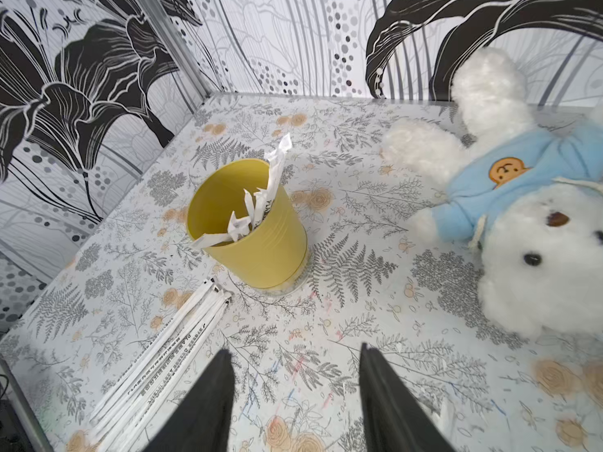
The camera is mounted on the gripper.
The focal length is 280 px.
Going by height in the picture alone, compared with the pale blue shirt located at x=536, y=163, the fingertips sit lower.
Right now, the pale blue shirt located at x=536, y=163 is 30.5 cm from the gripper tips.
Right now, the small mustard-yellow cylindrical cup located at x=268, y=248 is 20.2 cm from the gripper tips.
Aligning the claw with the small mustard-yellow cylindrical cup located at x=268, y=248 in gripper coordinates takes 3.2 cm left and 8.1 cm down.
